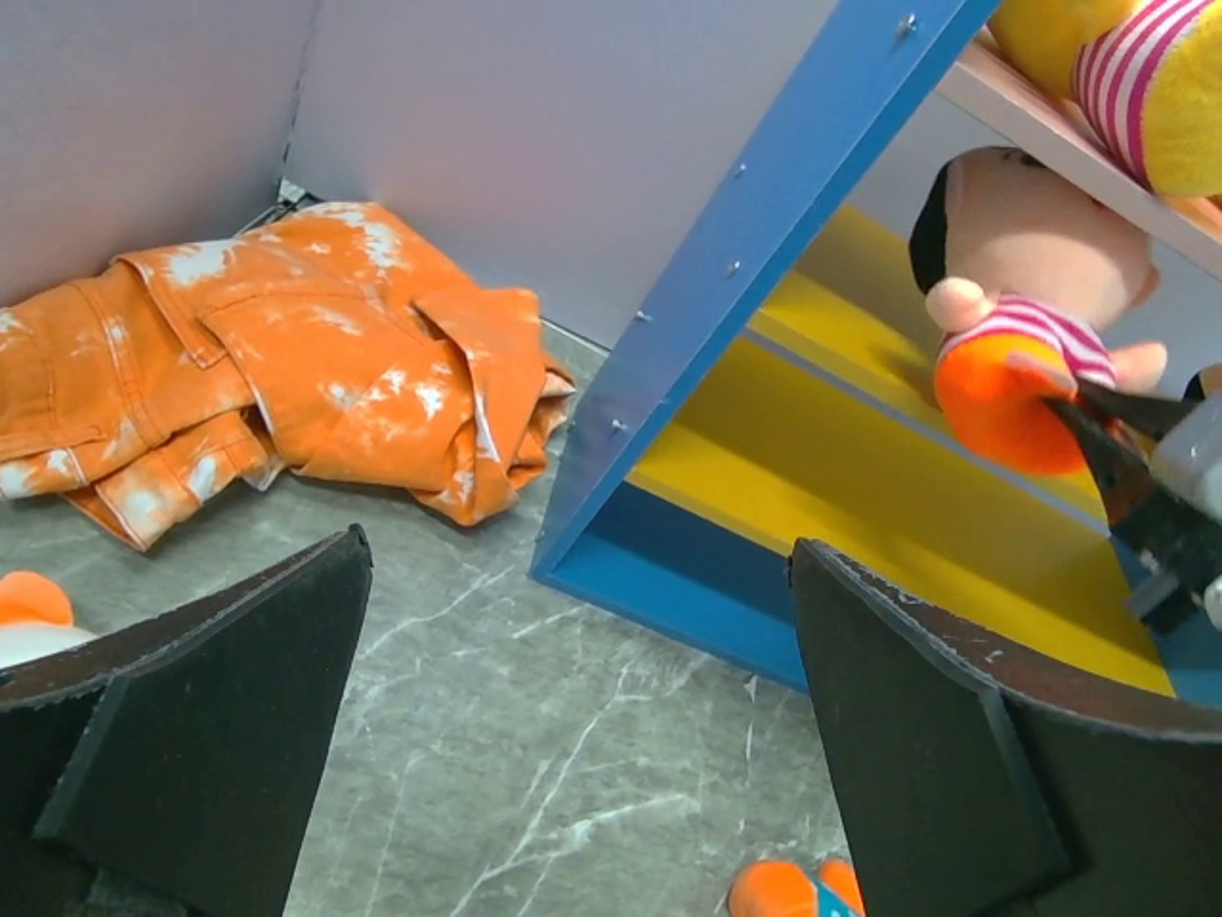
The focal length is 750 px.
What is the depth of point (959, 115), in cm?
56.6
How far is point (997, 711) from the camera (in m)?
0.07
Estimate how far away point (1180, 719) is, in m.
0.06
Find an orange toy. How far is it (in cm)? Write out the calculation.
Pixel: (1024, 266)
Endpoints: (940, 325), (1156, 287)
Apparent size = √((1156 - 940)² + (325 - 287)²) = 219 px
Real size ≈ 10.6 cm
Depth = focal length × real size / apparent size = 750 × 10.6 / 219 = 36.3 cm
